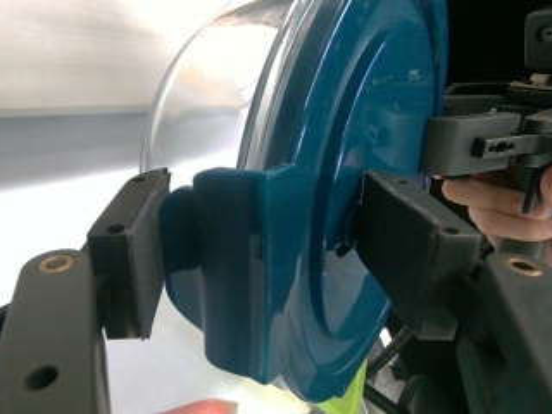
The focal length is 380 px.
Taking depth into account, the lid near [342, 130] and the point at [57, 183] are 20.1cm apart.
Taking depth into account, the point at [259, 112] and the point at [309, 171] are 1.9cm apart.
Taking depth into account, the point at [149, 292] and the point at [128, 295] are 0.8cm apart.
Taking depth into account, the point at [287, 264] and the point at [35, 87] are 21.4cm apart.
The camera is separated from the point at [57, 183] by 22.5cm.
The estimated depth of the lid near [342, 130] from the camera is 9.8cm.
